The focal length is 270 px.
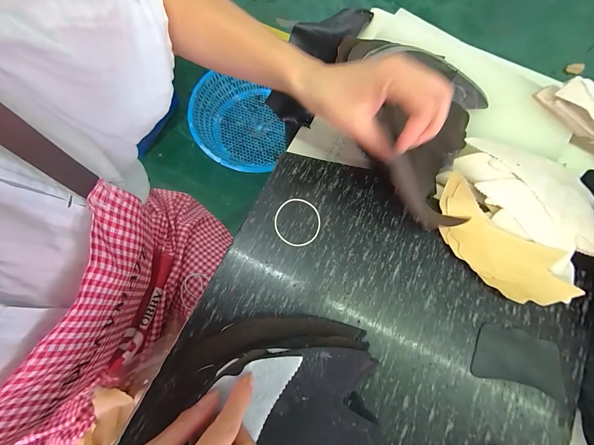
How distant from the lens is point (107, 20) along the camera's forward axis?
220 millimetres

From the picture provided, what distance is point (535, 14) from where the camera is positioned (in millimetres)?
1427

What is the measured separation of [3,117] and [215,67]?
0.685ft

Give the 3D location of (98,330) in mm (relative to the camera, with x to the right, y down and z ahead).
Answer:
(-177, 96, 241)

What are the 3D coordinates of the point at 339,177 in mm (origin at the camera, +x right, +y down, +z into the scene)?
(54, -57, 343)

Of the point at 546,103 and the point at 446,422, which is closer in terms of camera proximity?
the point at 446,422

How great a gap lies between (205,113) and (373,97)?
3.647 feet

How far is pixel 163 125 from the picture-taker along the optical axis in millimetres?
1207

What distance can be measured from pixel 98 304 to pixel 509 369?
1.315 feet

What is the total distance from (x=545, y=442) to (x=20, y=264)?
0.479 metres

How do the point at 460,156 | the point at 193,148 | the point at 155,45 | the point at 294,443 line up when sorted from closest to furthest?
the point at 294,443
the point at 155,45
the point at 460,156
the point at 193,148

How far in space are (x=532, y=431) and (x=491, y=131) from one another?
1.113ft

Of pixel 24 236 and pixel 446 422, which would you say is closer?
pixel 24 236

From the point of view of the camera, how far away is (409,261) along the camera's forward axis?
31.5 centimetres

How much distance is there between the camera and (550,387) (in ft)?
0.913

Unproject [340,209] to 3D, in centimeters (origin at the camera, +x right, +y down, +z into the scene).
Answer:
(5.3, -1.6, 33.1)

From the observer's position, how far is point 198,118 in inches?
44.54

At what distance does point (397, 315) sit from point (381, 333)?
1.04 inches

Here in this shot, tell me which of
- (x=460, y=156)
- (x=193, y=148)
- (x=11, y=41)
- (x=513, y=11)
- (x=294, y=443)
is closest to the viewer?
(x=11, y=41)

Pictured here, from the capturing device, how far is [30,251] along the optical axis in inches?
7.34

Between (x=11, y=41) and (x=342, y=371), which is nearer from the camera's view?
(x=11, y=41)

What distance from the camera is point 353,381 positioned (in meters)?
0.241

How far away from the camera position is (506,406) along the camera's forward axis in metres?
0.275
